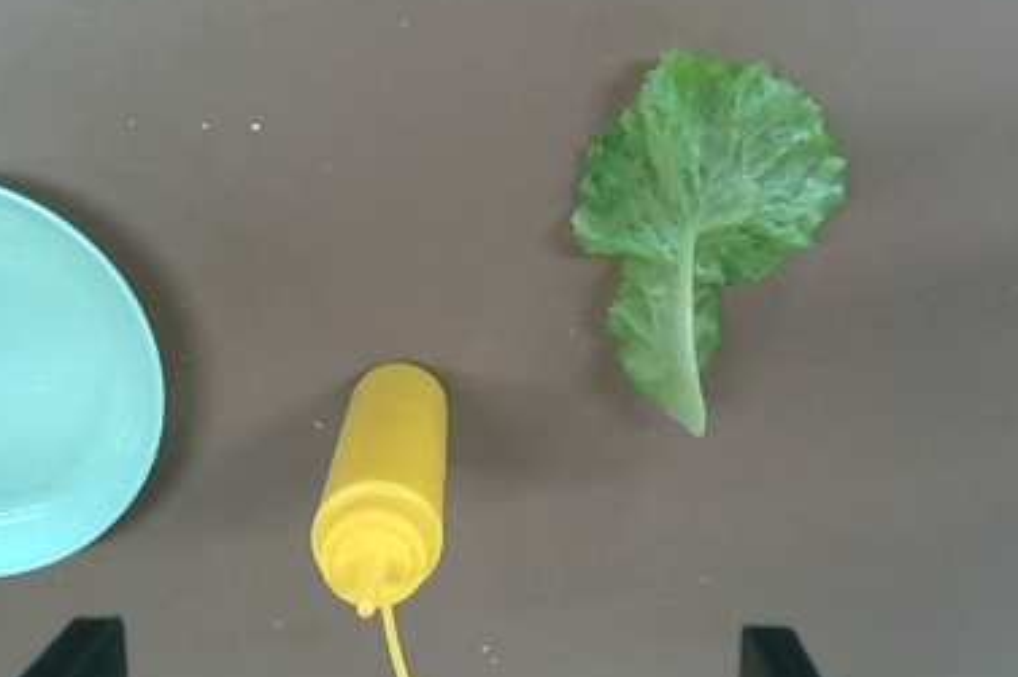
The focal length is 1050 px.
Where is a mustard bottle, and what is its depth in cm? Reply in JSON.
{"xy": [382, 508], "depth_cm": 36.5}
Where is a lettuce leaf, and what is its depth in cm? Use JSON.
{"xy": [716, 176], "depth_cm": 47.1}
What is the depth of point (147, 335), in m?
0.471
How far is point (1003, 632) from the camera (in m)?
0.560
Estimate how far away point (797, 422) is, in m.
0.523
